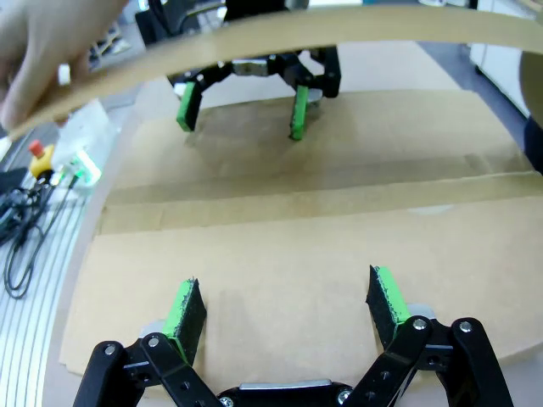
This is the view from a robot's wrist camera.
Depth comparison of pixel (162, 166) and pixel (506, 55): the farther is pixel (506, 55).
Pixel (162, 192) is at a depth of 8.5 in.
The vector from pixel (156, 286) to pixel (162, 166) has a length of 4.2 in.
